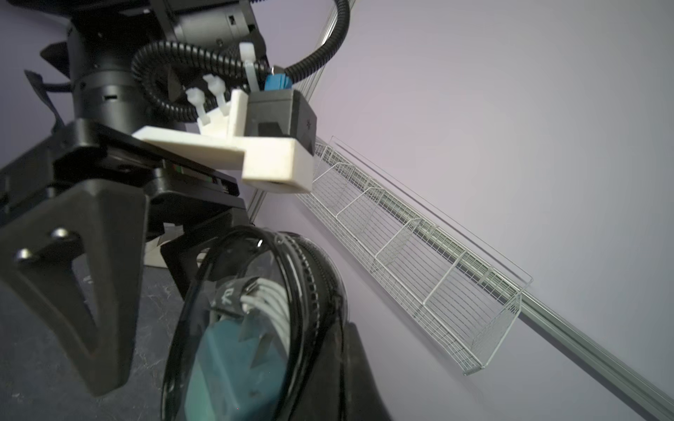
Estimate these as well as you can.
[INFO] distance from camera to the spot at (427, 244): 53.1cm.
[INFO] the spot at (283, 185) depth value: 10.5cm.
[INFO] lens-to-spot at (506, 207) distance: 44.4cm.
[INFO] far object the spot at (308, 313) vs the spot at (413, 340): The spot at (413, 340).
